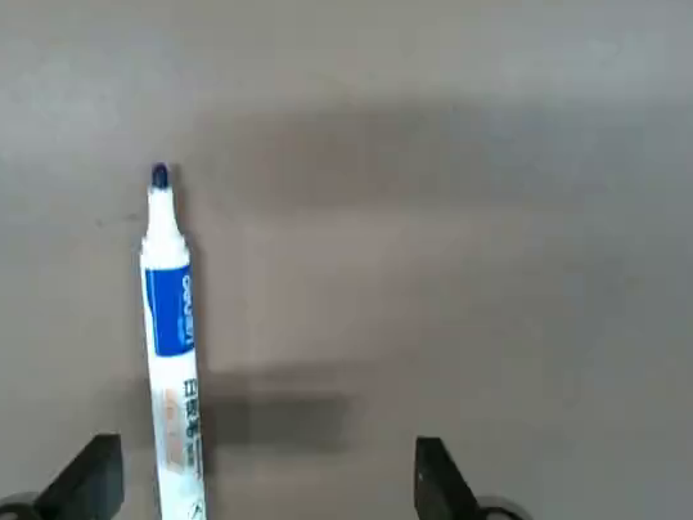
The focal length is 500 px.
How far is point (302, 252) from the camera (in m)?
0.162
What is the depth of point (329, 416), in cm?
17.8
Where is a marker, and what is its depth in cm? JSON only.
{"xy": [165, 255], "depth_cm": 15.3}
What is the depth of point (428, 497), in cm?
12.1
